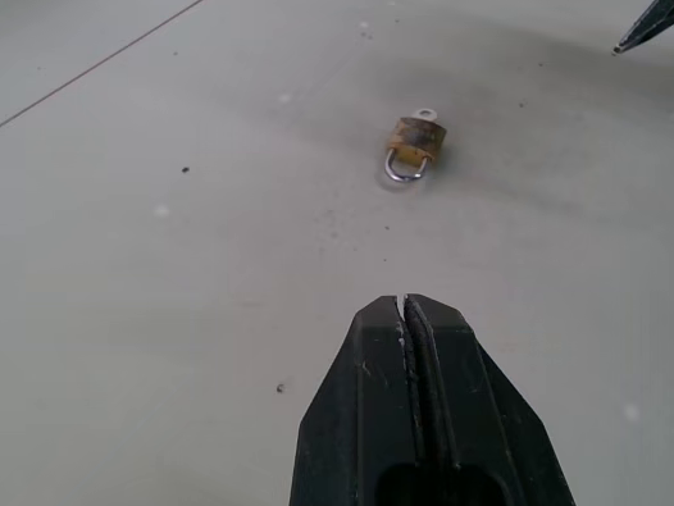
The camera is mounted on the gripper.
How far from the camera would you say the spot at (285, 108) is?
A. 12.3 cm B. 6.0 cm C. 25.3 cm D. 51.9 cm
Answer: C
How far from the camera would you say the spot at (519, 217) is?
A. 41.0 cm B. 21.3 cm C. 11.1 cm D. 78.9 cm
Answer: B
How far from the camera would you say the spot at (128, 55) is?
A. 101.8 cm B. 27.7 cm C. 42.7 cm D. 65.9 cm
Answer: B
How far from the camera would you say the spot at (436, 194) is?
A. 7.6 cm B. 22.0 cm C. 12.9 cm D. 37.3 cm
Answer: B
